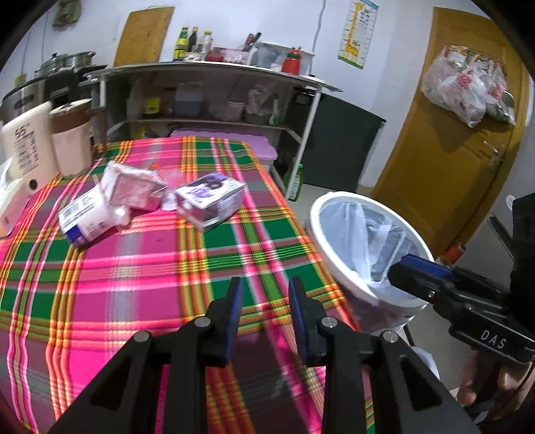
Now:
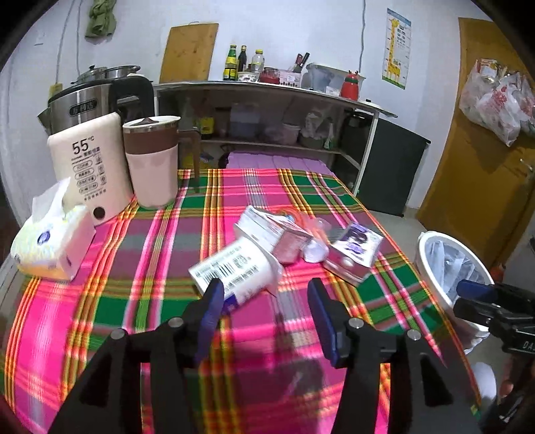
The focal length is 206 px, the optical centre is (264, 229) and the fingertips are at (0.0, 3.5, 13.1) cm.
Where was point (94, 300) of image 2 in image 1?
[17, 245]
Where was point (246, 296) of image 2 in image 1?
[91, 232]
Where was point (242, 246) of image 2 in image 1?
[92, 191]
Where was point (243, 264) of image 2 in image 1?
[85, 203]
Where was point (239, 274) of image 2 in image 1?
[79, 211]
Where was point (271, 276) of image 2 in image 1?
[108, 215]
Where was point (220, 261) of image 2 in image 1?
[74, 202]
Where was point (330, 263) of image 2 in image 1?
[180, 209]
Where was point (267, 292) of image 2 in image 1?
[117, 232]
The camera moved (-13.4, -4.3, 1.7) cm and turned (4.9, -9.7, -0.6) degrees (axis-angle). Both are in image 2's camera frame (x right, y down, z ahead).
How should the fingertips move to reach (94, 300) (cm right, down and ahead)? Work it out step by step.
Same point in image 1: (17, 245)
Lens distortion: too large to triangulate
Depth by eye: about 15.1 cm
Right of the camera: about -17.8 cm
Down from the camera: about 7.4 cm
Offset = (right, down, depth) - fingertips = (-17.8, 7.4, 15.1) - (0.0, 3.5, 13.1) = (-17.8, 3.9, 2.0) cm
Would closing now pinch that exact spot? no
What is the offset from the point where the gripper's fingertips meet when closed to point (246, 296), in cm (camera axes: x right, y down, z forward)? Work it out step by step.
Same point in image 1: (91, 232)
Lens distortion: too large to triangulate
Depth by eye: about 16.6 cm
Right of the camera: about -1.5 cm
Down from the camera: about 5.6 cm
Offset = (right, down, depth) - fingertips = (-1.5, 5.6, 16.6) - (0.0, 3.5, 13.1) = (-1.5, 2.1, 3.5) cm
Would closing now pinch that exact spot? no
